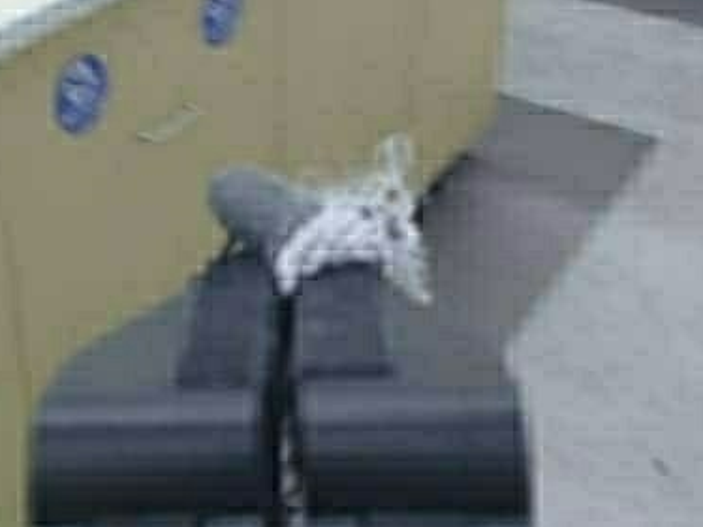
The real-world distance between the surface at (271, 15) and the surface at (352, 486) is approximately 161 cm.
The range from the camera to the surface at (352, 486) is 11 cm.
The camera sees the surface at (10, 215) at a depth of 131 cm.
In the comparison between the surface at (596, 424) and the surface at (205, 2), the closer to the camera is the surface at (205, 2).
The estimated depth of the surface at (679, 433) from the camera is 199 cm.
